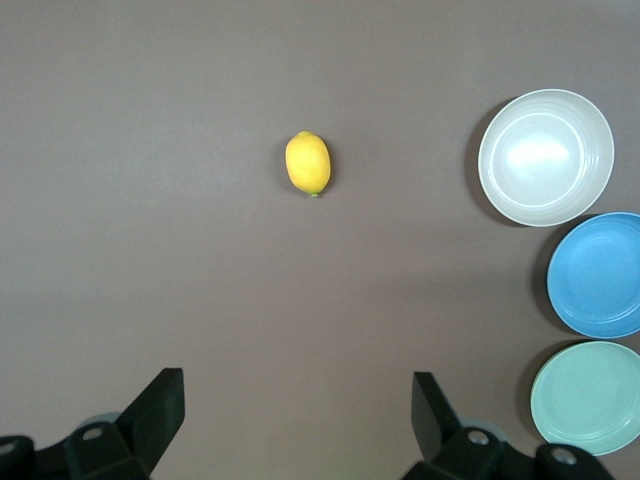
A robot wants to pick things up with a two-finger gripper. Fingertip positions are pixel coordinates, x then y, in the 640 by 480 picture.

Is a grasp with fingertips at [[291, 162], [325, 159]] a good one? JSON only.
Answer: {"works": false, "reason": "too_narrow"}

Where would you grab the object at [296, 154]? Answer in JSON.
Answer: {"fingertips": [[280, 164], [336, 163]]}

